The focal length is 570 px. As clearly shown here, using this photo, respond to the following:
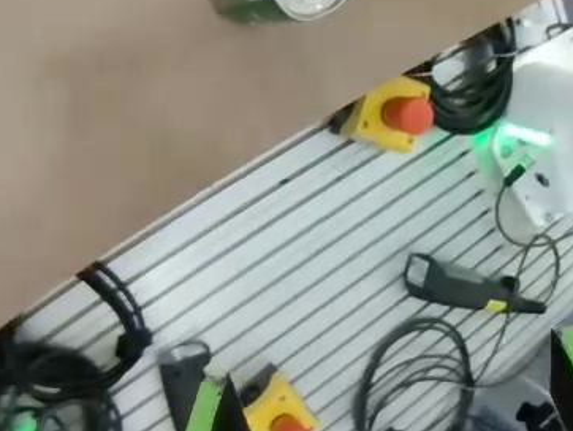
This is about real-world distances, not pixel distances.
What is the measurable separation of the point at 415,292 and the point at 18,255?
0.461m

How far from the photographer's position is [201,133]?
43.5 centimetres

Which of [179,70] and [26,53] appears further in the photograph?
[179,70]

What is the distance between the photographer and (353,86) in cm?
47.4

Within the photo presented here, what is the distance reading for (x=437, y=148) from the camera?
0.665 m

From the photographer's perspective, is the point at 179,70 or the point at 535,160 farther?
the point at 535,160

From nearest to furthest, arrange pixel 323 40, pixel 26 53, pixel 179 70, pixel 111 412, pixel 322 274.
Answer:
pixel 26 53 < pixel 179 70 < pixel 323 40 < pixel 111 412 < pixel 322 274

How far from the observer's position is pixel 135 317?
569 mm

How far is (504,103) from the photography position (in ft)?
2.136

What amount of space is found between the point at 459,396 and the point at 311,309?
0.940 feet

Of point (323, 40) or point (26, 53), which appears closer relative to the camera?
point (26, 53)

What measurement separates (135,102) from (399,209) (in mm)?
362

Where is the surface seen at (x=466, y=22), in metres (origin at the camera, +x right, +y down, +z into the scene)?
(0.166, -0.184, 0.505)

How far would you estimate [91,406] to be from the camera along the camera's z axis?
539 mm

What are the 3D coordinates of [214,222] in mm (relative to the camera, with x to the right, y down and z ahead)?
(-74, 7, 586)

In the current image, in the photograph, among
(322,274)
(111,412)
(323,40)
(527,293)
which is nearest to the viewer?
(323,40)

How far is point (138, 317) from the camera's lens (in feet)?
1.858

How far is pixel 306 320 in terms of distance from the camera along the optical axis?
0.649 m

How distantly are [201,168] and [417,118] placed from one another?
0.218 meters

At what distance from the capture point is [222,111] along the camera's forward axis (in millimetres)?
437

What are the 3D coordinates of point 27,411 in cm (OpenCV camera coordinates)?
(-26.5, 19.2, 51.5)

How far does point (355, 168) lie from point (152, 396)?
33.3cm

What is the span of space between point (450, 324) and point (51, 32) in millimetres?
591
